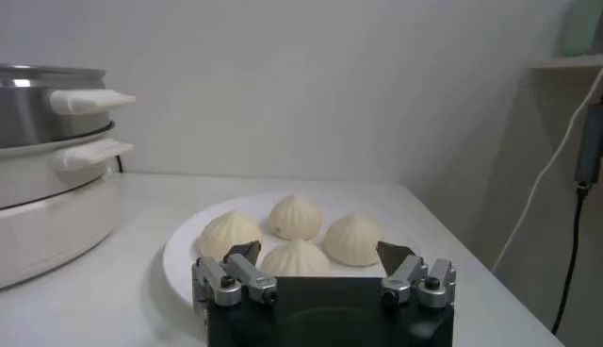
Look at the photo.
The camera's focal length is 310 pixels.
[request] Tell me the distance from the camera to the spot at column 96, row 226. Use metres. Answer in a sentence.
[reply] Measured from the camera, the spot at column 96, row 226 is 0.390 m away.
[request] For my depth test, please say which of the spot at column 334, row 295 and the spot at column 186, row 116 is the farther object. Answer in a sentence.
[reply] When the spot at column 334, row 295 and the spot at column 186, row 116 are compared by camera distance, the farther is the spot at column 186, row 116.
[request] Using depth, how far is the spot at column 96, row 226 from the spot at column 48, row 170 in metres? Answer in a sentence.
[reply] The spot at column 96, row 226 and the spot at column 48, row 170 sit about 0.100 m from each other.
